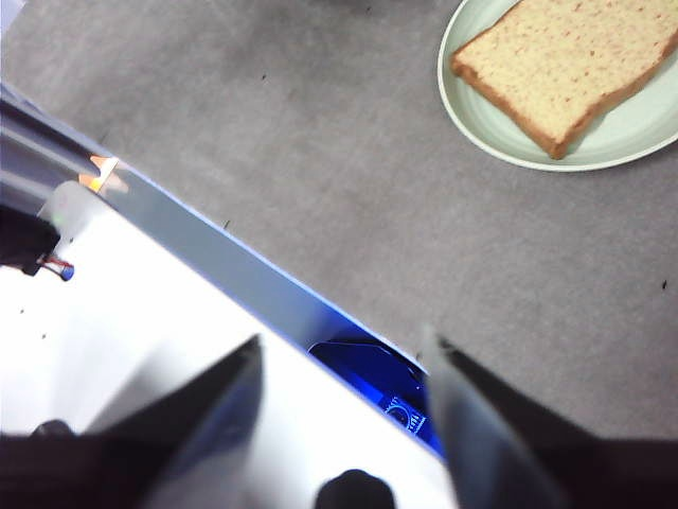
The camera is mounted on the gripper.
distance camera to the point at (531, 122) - 13.3 inches
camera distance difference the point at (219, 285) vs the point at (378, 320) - 2.9 inches
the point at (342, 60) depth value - 17.4 inches
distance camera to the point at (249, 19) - 19.9 inches
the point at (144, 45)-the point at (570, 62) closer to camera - The point at (570, 62)
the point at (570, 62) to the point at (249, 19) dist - 13.0 inches
